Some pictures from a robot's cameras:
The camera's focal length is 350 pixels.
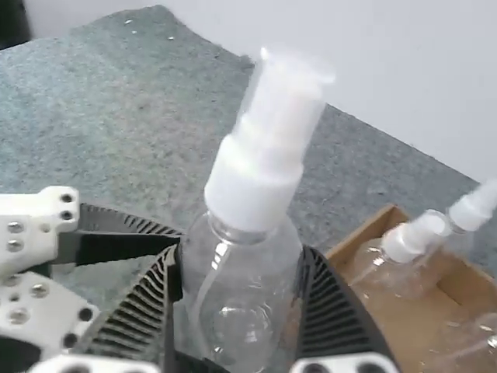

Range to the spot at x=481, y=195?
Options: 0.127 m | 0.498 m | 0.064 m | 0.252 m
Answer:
0.252 m
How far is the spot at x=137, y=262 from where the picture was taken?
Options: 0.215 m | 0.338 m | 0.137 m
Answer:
0.338 m
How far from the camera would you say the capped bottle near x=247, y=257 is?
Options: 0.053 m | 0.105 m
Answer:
0.105 m
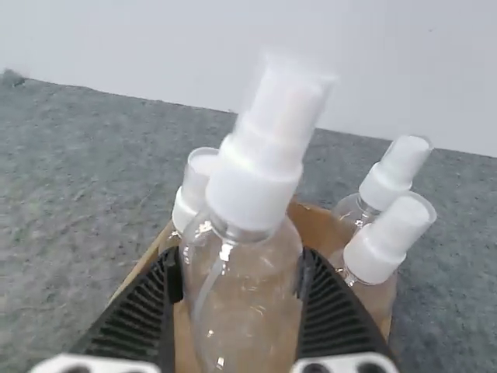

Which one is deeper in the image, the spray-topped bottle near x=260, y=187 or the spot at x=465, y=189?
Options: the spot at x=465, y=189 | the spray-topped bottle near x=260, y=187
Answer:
the spot at x=465, y=189
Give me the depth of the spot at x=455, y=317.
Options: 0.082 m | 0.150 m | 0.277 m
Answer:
0.277 m
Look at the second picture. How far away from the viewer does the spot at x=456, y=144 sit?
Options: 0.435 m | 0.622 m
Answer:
0.435 m
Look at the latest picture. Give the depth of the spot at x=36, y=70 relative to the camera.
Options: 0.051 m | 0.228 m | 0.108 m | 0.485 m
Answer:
0.485 m
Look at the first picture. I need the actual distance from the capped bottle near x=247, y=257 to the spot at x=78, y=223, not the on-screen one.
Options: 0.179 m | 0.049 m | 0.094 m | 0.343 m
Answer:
0.094 m
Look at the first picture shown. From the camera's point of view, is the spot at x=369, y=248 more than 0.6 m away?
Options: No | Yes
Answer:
No
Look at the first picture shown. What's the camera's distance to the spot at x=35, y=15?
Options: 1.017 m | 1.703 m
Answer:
1.017 m
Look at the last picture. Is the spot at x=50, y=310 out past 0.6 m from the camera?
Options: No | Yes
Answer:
No
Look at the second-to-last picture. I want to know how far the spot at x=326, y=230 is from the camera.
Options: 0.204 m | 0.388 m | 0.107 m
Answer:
0.388 m
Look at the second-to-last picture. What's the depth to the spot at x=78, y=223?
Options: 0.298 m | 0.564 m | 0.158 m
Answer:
0.158 m
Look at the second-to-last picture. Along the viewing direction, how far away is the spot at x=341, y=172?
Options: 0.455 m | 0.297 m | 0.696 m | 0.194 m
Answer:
0.455 m
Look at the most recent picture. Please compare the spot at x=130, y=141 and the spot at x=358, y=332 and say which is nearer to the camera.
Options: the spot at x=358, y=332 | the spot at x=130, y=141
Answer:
the spot at x=358, y=332
